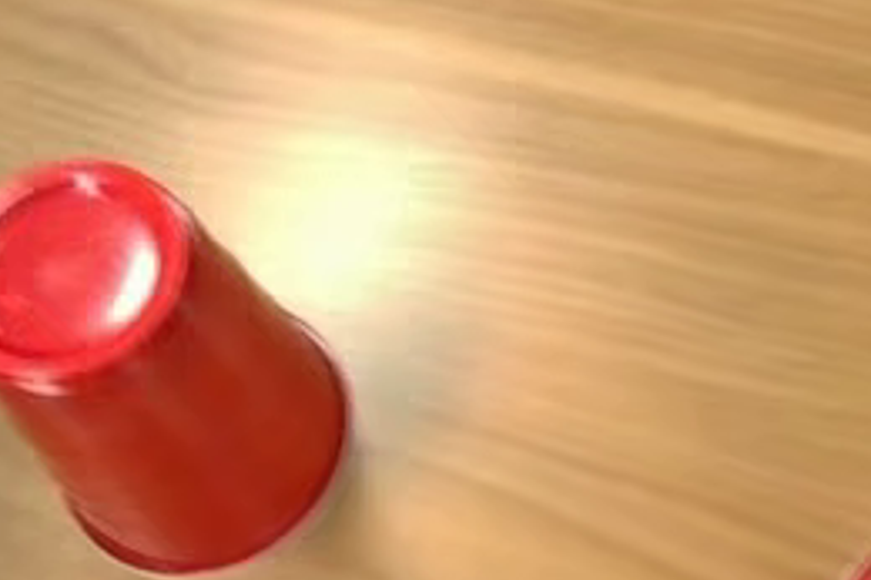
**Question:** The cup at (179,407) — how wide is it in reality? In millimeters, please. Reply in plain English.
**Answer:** To grasp the cup at (179,407), the gripper must open about 70 millimeters.

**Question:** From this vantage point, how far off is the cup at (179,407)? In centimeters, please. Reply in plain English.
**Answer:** The cup at (179,407) lies at roughly 33.2 centimeters from the camera.

